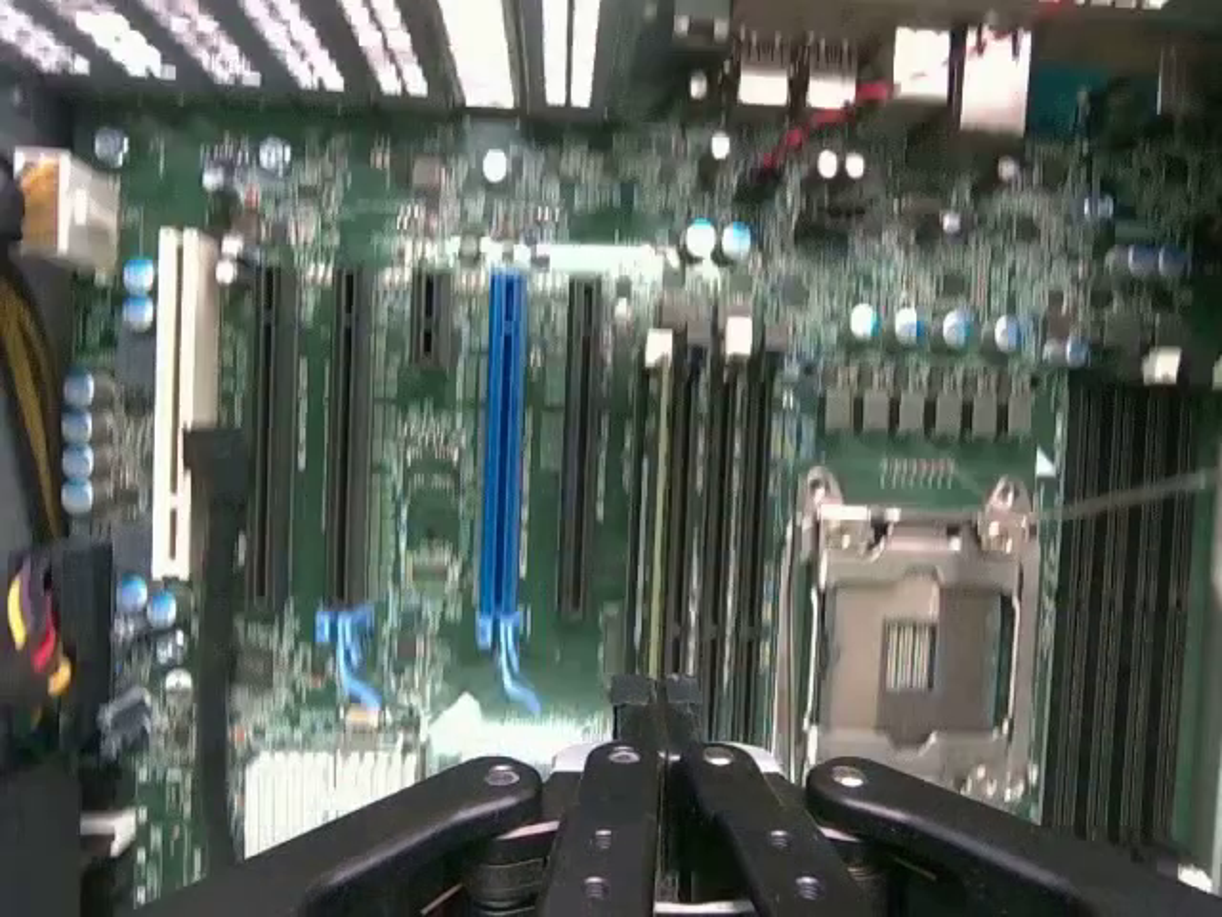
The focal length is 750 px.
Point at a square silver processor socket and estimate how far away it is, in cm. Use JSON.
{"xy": [911, 640], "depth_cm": 21.2}
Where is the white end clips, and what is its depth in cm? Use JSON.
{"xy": [659, 348], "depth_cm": 19.1}
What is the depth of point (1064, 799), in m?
0.22
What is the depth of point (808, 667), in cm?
21.2
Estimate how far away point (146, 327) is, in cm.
19.2
